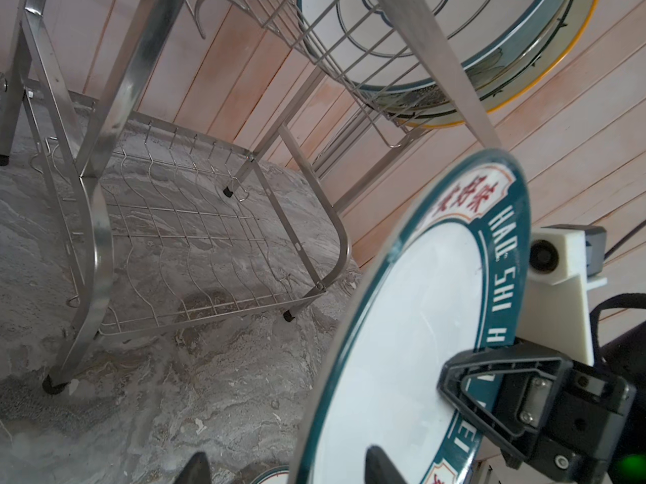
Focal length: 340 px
(1) What distance is the point at (26, 172) from the camera at?
Options: 7.5 inches | 4.4 inches | 12.9 inches
Solution: 12.9 inches
(2) Not the pixel distance, the real one: how far is the point at (420, 358) from the point at (17, 98)?
Options: 14.8 inches | 65.1 inches | 31.1 inches | 7.1 inches
Solution: 14.8 inches
(3) The point at (192, 382) from the point at (481, 226), distance?
Options: 11.6 inches | 25.6 inches | 17.2 inches | 7.8 inches
Solution: 11.6 inches
(4) Which one is deeper in the image, the point at (481, 226) or the point at (192, 382)?
Options: the point at (481, 226) | the point at (192, 382)
Solution: the point at (192, 382)
(5) Tell me the distance from the viewpoint to the point at (420, 358).
Options: 14.5 inches | 7.2 inches | 3.5 inches | 29.3 inches
Solution: 7.2 inches
(6) Is the point at (16, 417) or is the point at (17, 98) the farther one from the camera?
Options: the point at (16, 417) | the point at (17, 98)
Solution: the point at (17, 98)
(7) For this image, determine the depth of the point at (487, 44).
Options: 27.6 inches | 16.6 inches | 6.0 inches | 9.9 inches
Solution: 9.9 inches
